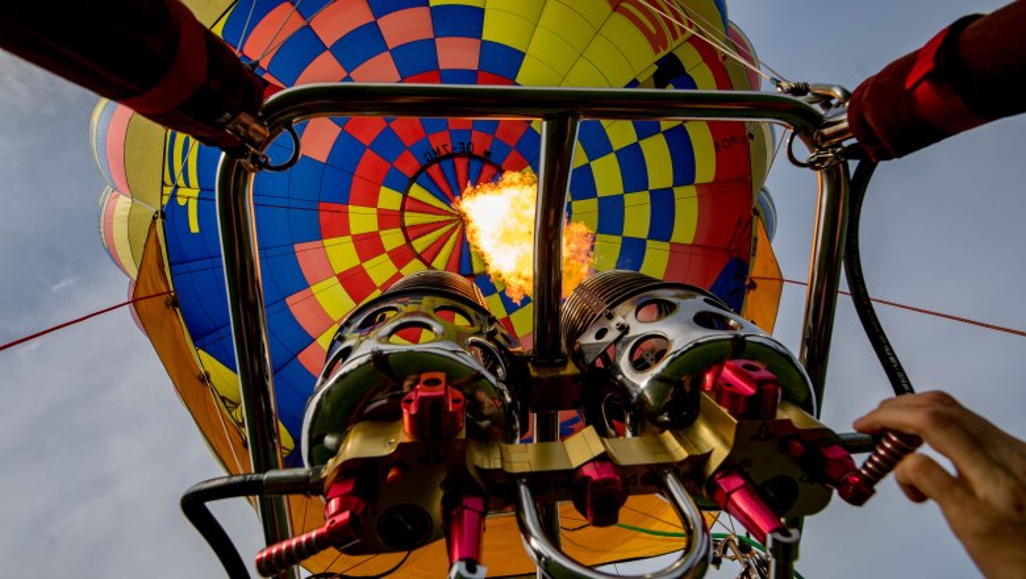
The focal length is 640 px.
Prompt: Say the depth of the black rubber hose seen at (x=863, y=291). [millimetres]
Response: About 768 mm.

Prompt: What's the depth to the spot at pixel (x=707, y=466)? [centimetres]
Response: About 66.0 cm.

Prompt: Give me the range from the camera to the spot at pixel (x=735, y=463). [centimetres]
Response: About 65.2 cm.

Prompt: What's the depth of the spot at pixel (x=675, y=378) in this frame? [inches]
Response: About 29.5 in.

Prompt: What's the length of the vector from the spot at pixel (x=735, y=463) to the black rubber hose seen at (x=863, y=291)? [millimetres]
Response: About 285 mm.

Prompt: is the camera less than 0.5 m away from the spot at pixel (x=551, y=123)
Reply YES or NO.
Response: NO.

